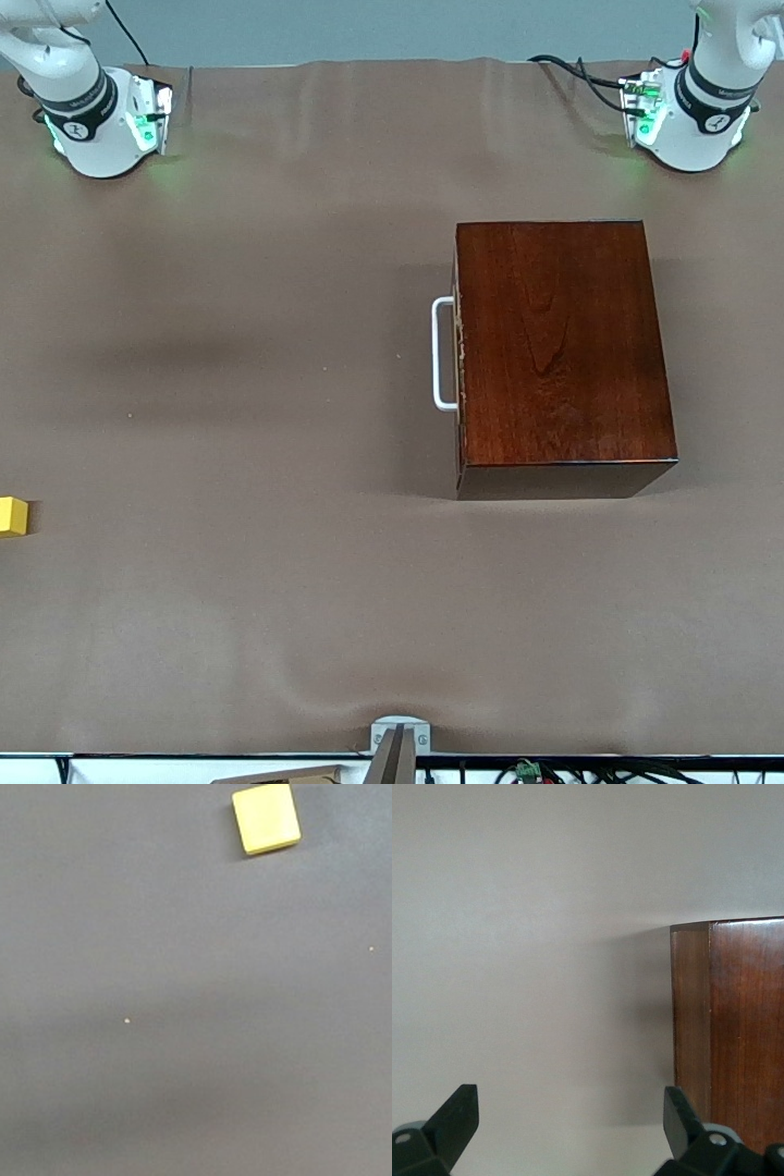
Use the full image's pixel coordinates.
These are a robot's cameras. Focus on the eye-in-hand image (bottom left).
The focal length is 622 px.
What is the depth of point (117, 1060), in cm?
61.1
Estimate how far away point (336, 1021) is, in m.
0.60
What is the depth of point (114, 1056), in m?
0.61
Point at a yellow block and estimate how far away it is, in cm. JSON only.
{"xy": [266, 816], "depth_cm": 52.2}
